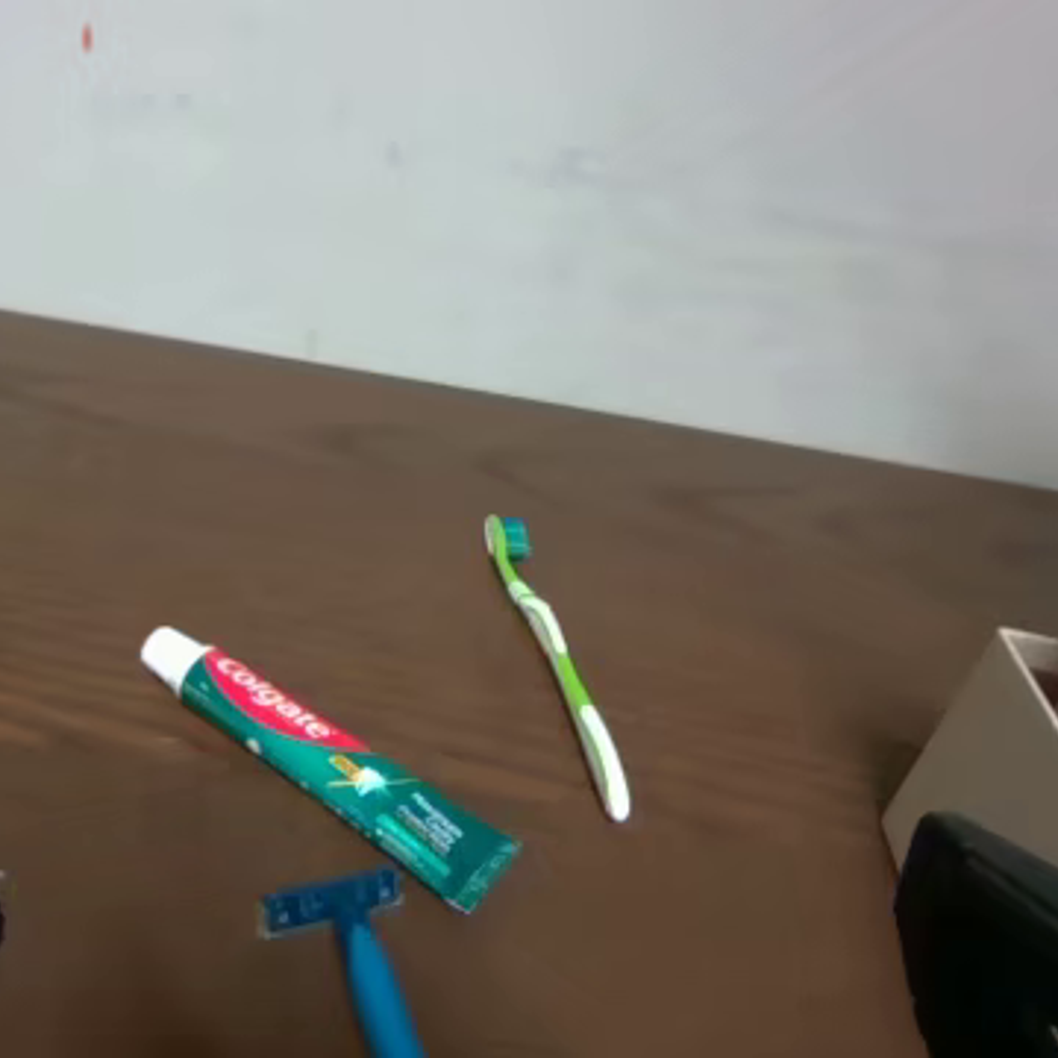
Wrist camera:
Which should a helper touch first if told to work through the objects from left to right in this photo, the green toothbrush near (506, 533) or the blue razor near (336, 900)? The blue razor.
Would the blue razor near (336, 900) need a longer hook than the green toothbrush near (506, 533) to pull it in to the camera? No.
If rows were numbered upward starting from the bottom edge, which of the blue razor near (336, 900) or the green toothbrush near (506, 533) would be in a lower-numbered row? The blue razor.
Tap the green toothbrush near (506, 533) on its left side, camera view. Does the green toothbrush near (506, 533) end up farther or closer, relative to the blue razor near (336, 900)? Farther.
With only the camera's flash as light, would the green toothbrush near (506, 533) receive more flash light than the blue razor near (336, 900)? No.
